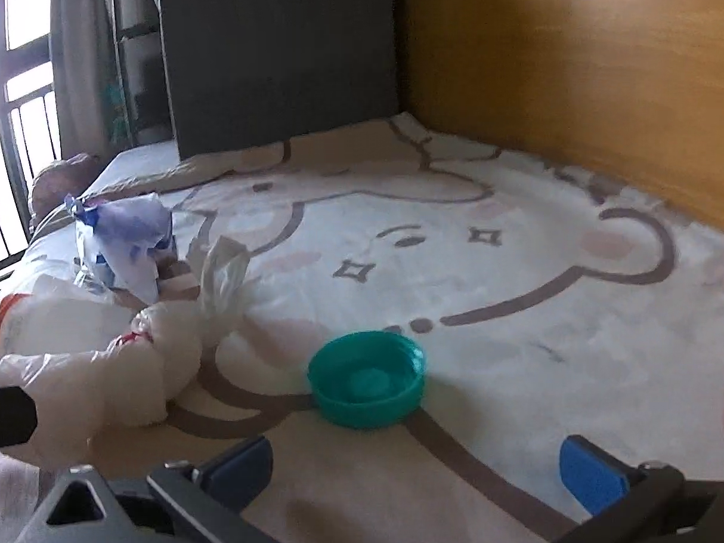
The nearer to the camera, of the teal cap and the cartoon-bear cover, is the teal cap.
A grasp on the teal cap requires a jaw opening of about 5.0 centimetres.
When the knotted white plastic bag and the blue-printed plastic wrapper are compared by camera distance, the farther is the blue-printed plastic wrapper.
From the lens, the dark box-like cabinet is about 50.0 centimetres away.
